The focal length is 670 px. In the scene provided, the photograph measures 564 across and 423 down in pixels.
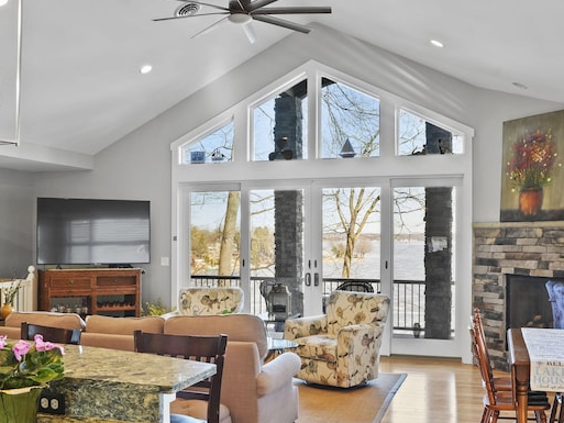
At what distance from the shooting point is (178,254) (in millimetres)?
8970

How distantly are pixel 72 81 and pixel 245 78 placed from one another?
2.42 m

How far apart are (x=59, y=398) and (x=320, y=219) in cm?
639

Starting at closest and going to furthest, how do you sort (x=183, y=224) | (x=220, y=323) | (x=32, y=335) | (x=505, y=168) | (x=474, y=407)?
(x=32, y=335) < (x=220, y=323) < (x=474, y=407) < (x=505, y=168) < (x=183, y=224)

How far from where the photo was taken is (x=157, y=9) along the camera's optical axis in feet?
21.6

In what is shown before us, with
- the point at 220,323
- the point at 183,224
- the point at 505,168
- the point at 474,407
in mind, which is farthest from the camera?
the point at 183,224

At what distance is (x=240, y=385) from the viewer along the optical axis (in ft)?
13.5

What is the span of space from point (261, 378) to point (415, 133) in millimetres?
4765

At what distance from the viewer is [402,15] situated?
20.5ft

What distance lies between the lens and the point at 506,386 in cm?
461

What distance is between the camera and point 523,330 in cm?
529

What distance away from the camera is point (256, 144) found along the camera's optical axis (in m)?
8.78

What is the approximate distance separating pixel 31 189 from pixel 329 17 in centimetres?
493

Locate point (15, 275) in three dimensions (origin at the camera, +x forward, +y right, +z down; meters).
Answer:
(9.24, -3.69, 0.88)

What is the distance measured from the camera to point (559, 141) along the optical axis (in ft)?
22.3

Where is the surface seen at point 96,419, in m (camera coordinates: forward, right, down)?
(2.13, -0.59, 0.66)

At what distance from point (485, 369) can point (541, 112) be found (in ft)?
12.2

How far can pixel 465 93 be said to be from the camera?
7779 mm

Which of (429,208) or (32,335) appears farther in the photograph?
(429,208)

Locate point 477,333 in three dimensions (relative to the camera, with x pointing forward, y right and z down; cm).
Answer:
(444, 128, 80)

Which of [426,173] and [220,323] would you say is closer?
[220,323]

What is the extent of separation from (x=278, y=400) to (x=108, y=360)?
2273 mm
